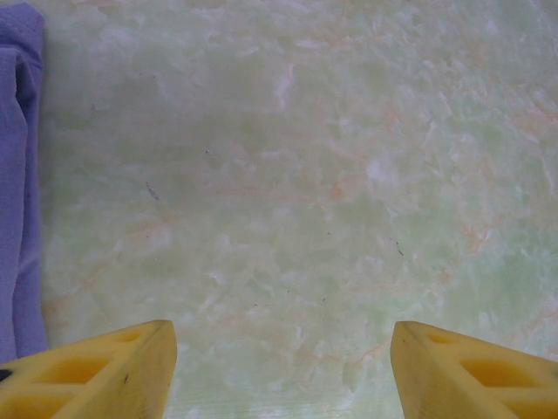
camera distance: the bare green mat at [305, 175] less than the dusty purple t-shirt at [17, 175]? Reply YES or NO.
NO

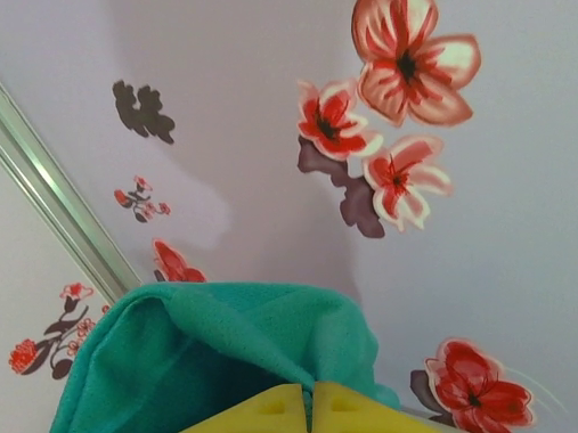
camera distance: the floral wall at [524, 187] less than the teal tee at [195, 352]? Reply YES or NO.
NO

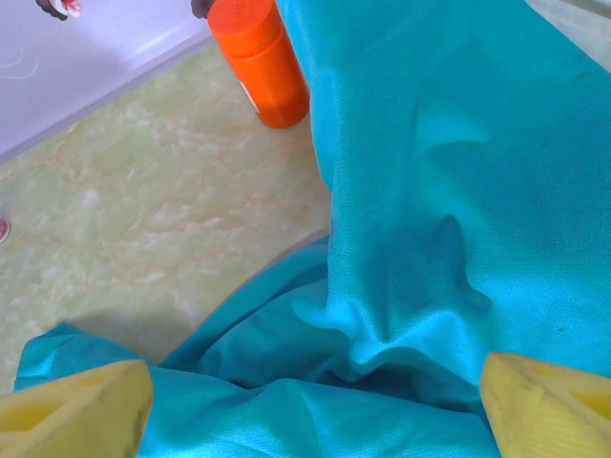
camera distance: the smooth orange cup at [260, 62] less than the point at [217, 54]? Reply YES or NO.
YES

